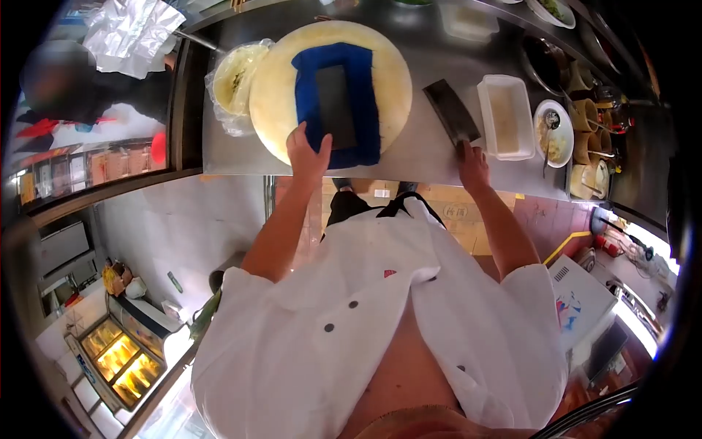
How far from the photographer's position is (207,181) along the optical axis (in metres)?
1.54

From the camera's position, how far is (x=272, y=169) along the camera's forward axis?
2.392 ft

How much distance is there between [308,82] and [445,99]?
40.3 cm

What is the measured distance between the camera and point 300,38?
0.52 m

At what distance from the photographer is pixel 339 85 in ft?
1.67

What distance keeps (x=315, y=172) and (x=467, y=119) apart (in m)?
0.49

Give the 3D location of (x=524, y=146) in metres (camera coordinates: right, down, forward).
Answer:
(0.627, -0.217, 0.566)

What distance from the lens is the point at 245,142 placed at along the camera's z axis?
27.78 inches

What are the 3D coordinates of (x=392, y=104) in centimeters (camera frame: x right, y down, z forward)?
(12.8, -27.5, 53.6)

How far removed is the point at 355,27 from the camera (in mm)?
490

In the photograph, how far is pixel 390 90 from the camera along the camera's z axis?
522 millimetres

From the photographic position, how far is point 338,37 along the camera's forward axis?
50.4 cm

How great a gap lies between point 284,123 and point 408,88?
0.35 metres

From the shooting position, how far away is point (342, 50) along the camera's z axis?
49.8cm

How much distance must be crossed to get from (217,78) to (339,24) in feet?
1.36

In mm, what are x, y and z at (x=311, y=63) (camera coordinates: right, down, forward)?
(-87, -397, 515)

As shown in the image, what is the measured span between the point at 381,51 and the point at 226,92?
1.655ft
